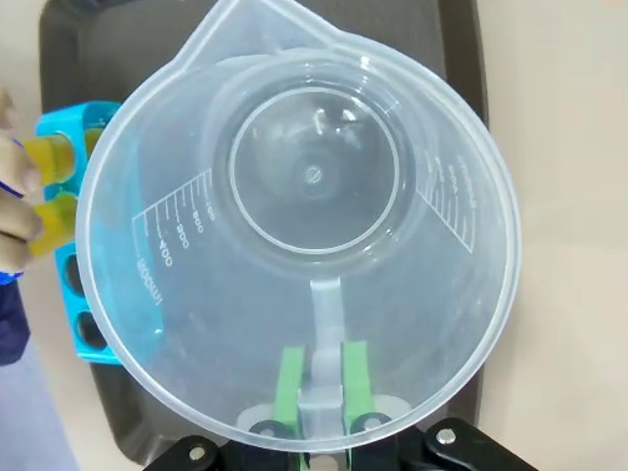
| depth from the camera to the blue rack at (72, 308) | 26.5 centimeters |
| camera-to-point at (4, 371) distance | 158.9 centimeters |
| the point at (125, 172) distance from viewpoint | 9.4 centimeters |
